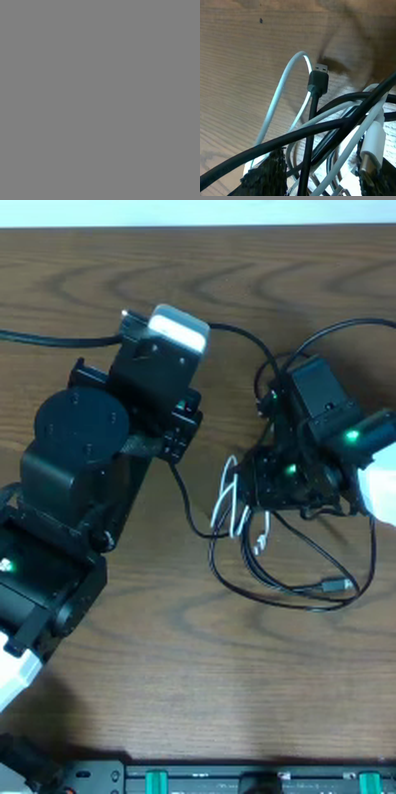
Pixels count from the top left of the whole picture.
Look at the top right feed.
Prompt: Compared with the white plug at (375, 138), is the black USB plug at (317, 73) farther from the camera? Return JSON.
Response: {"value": true}

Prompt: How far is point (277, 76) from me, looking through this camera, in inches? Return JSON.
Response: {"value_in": 7}

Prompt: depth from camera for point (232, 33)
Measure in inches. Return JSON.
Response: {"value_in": 8}

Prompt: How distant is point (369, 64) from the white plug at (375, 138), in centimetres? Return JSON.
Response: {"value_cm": 7}

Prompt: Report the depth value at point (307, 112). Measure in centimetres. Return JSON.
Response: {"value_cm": 17}

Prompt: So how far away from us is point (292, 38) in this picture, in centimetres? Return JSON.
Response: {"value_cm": 16}

